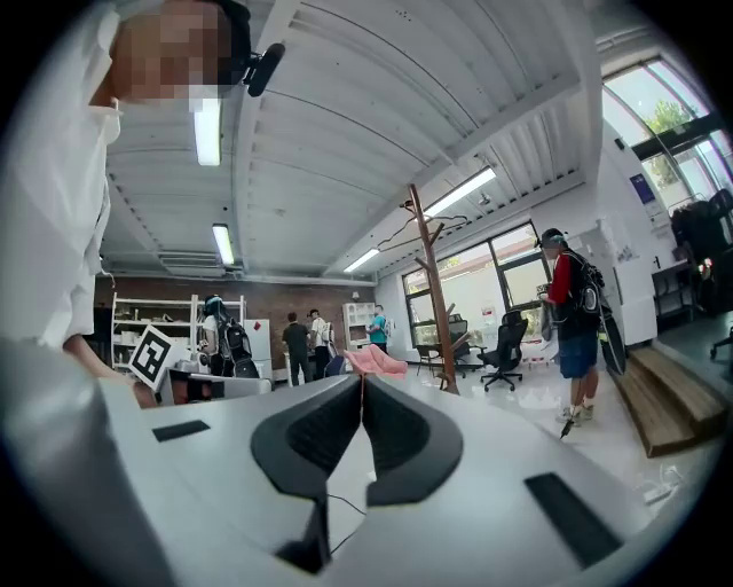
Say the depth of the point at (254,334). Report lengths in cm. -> 313.6 centimeters.
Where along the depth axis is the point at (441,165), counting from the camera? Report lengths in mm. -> 1627 millimeters.
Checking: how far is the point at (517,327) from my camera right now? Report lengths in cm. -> 177.9 centimeters.
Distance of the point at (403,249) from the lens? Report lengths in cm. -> 414.6 centimeters.
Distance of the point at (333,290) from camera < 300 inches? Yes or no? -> Yes.
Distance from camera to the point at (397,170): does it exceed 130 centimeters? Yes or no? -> Yes.
